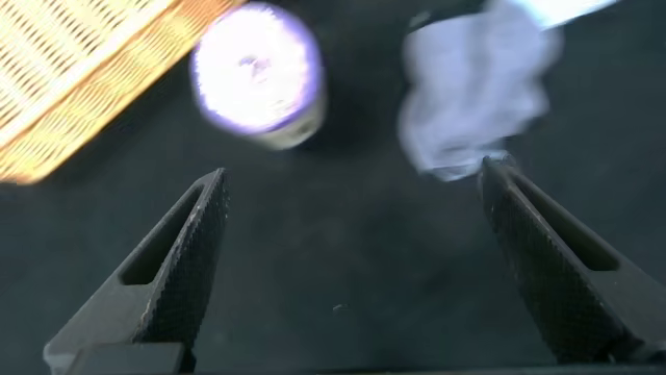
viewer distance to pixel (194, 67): 27.5 cm
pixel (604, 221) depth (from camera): 28.0 cm
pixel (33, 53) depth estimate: 27.0 cm
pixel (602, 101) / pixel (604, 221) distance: 10.0 cm
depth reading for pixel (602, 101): 27.6 cm
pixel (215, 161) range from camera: 27.9 cm
